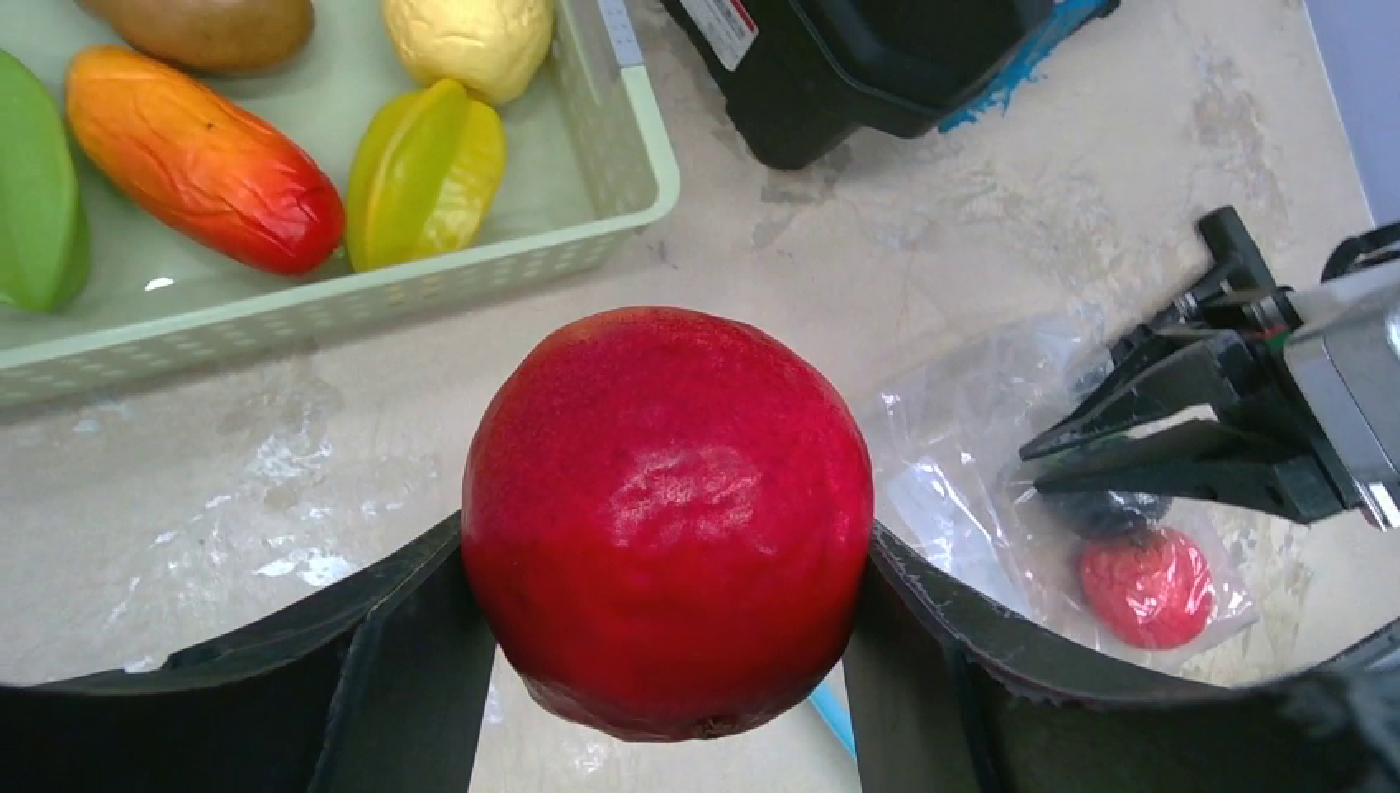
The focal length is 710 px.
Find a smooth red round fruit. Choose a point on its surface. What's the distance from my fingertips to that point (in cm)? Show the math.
Where the fingertips would meet: at (673, 518), depth: about 14.8 cm
Smooth red round fruit: at (667, 491), depth: about 9.8 cm
Ahead = object depth - fingertip depth = 9.8 - 14.8 = -5.0 cm
Right of the fingertips: about 0.2 cm
Down from the fingertips: about -1.2 cm
Distance = sqrt(ahead^2 + right^2 + down^2) = sqrt((-5.0)^2 + 0.2^2 + (-1.2)^2) = 5.1 cm
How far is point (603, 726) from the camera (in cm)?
10.7
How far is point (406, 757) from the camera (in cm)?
9.0
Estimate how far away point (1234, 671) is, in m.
0.47
